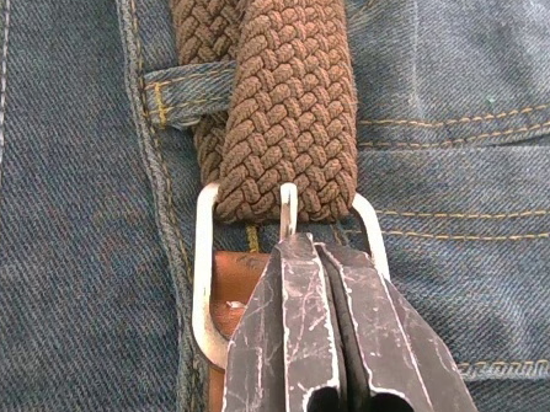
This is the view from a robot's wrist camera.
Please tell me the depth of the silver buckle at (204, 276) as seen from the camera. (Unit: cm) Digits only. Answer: 9.7
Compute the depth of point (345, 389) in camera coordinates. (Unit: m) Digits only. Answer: 0.061
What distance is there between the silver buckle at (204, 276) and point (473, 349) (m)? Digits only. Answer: 0.062
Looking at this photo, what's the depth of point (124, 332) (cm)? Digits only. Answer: 9.9
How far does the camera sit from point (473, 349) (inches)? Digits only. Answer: 4.2
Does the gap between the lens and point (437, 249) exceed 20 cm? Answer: no
